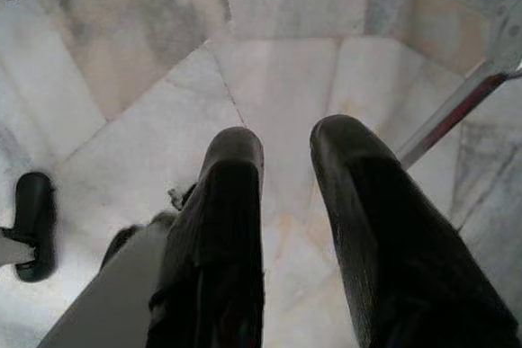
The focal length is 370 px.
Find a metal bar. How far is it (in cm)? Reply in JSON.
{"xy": [484, 81], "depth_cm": 36.9}
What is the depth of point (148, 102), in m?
0.660
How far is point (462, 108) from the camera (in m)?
0.408
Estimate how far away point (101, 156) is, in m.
0.661
